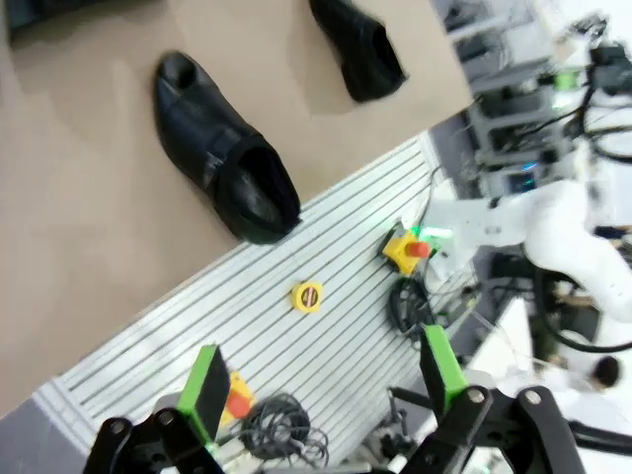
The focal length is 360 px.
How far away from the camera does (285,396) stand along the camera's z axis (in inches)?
26.41

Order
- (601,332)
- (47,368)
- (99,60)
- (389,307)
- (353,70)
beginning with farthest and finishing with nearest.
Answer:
(601,332) > (389,307) > (353,70) > (99,60) > (47,368)

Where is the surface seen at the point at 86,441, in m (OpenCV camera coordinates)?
(-0.386, 0.330, 0.439)

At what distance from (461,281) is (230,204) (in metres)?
0.83

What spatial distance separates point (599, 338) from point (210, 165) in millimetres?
3573

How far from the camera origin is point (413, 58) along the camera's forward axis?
27.06 inches

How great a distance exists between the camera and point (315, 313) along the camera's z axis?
2.343 feet

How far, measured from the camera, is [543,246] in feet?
2.00

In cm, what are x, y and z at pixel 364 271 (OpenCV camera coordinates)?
(10.2, 6.2, 79.2)

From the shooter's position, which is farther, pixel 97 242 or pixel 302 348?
pixel 302 348

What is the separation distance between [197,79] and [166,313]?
362 millimetres

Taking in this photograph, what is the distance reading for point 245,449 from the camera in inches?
23.04

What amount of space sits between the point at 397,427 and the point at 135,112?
866mm

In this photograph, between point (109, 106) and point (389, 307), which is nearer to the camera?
point (109, 106)

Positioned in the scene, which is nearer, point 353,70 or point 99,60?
point 99,60

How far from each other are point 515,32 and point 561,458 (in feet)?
13.89

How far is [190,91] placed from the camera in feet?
1.22

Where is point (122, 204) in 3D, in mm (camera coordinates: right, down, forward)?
(-227, -44, 372)

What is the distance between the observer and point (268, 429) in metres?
0.62

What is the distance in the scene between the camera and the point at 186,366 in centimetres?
55.4

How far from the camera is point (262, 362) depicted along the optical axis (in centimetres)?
64.3

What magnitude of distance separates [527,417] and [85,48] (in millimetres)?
507

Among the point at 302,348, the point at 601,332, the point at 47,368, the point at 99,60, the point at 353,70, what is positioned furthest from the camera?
the point at 601,332
